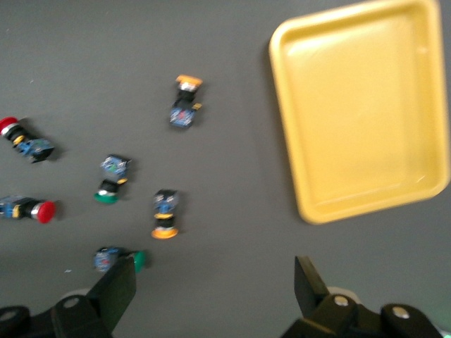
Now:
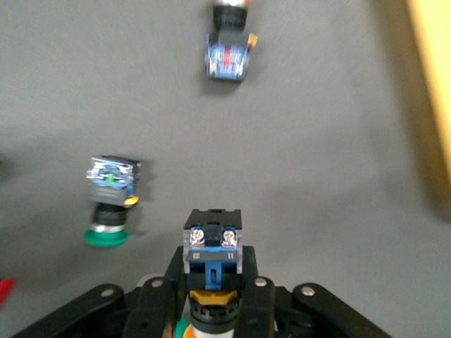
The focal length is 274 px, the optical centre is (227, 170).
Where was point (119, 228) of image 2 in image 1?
[113, 194]
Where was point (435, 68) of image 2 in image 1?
[289, 135]
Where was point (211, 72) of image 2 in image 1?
[172, 121]
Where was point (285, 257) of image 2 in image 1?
[205, 226]
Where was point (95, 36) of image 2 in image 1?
[115, 91]
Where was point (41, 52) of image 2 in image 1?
[85, 95]
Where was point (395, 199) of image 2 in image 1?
[272, 202]
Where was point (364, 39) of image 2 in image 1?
[261, 111]
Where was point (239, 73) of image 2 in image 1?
[188, 122]
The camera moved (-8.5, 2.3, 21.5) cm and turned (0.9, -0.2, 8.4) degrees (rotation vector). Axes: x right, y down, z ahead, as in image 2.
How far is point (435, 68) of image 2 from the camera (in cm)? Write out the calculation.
Match in image 1: (289, 135)
Lens distortion: small
Without the rotation = (289, 135) rotated by (-0.9, 0.2, -8.4) degrees = (284, 131)
Disparity in x = 284 - 435 = -151 px
Pixels from centre = 284 - 227 = 57 px
Depth = (focal length * move right - pixels from centre * move ahead) / disparity = (274 * (-8.5) - 57 * 21.5) / (-151) = (-2329 - 1225.5) / (-151) = -3554.5 / (-151) = 23.5 cm
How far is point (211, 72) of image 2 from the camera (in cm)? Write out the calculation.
Match in image 1: (172, 121)
Lens distortion: small
Without the rotation = (172, 121) rotated by (-0.9, 0.2, -8.4) degrees = (167, 134)
Disparity in y = 134 - 72 = 62 px
Pixels from centre = 134 - 170 = -36 px
Depth = (focal length * move down - pixels from centre * move ahead) / disparity = (274 * 2.3 - (-36) * 21.5) / 62 = (630.2 - (-774)) / 62 = 1404.2 / 62 = 22.6 cm
